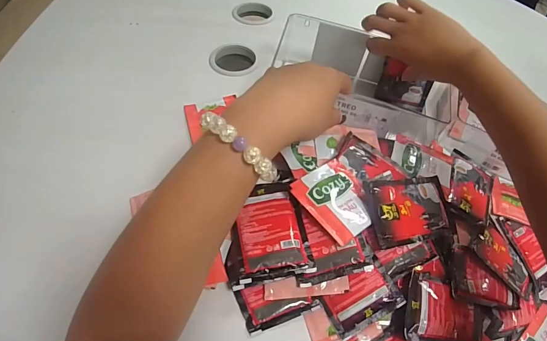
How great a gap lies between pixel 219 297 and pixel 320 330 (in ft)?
0.32

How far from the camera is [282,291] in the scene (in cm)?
32.0

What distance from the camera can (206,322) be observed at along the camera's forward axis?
0.31m

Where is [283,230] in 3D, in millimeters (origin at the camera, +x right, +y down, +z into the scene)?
(9, 55, 339)

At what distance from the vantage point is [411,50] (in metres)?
0.36

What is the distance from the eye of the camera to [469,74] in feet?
1.03

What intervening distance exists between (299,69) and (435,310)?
24.7 centimetres

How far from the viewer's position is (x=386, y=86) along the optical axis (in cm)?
46.2

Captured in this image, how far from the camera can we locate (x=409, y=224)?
33.9 cm

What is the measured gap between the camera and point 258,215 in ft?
1.14

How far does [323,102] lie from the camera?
296 millimetres

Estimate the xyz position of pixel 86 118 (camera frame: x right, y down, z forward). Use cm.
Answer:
(-23.7, -7.3, 43.4)

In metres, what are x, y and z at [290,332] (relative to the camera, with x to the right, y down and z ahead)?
(0.015, 0.144, 0.314)

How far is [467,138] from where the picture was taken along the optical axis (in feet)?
1.46

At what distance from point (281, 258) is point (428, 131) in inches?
10.21
